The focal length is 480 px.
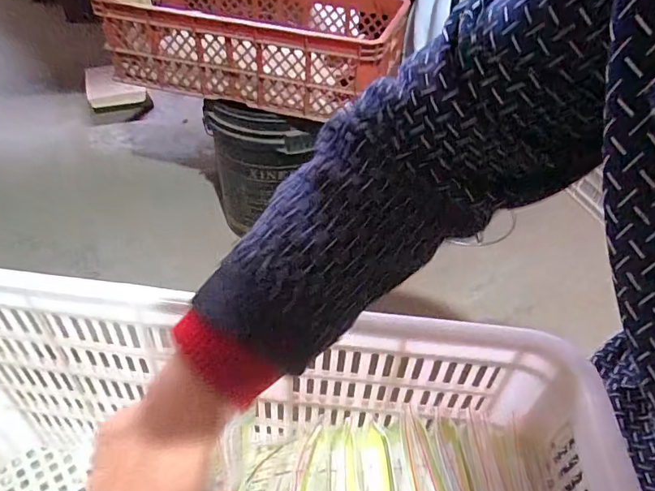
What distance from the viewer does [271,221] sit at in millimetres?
301

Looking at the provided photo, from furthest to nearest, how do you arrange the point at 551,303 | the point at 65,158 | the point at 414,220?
the point at 65,158
the point at 551,303
the point at 414,220

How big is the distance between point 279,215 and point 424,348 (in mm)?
176

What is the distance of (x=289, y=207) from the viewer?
1.004 ft

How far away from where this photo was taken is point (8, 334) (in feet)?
1.44

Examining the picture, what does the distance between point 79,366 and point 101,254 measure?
0.83 m

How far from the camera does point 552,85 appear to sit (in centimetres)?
24.3

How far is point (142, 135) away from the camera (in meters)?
1.73

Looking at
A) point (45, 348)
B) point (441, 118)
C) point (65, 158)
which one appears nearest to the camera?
point (441, 118)

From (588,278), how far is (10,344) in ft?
3.86

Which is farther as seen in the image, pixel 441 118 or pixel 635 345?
pixel 441 118

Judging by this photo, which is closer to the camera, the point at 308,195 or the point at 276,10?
the point at 308,195

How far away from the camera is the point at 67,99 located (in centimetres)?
184.1

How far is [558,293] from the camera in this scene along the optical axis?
1.18 metres

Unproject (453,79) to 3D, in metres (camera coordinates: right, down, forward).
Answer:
(0.068, -0.089, 0.264)

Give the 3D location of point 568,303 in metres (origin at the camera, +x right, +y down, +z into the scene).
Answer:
(0.598, 0.145, 1.184)

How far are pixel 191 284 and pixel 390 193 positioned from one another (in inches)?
42.54

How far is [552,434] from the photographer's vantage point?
38.3 cm

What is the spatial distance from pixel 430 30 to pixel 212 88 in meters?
0.54

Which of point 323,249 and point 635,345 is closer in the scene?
point 635,345

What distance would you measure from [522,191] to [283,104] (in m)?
0.83

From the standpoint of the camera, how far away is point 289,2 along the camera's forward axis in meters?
1.22

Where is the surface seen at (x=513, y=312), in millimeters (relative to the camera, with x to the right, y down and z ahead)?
(463, 167, 1185)
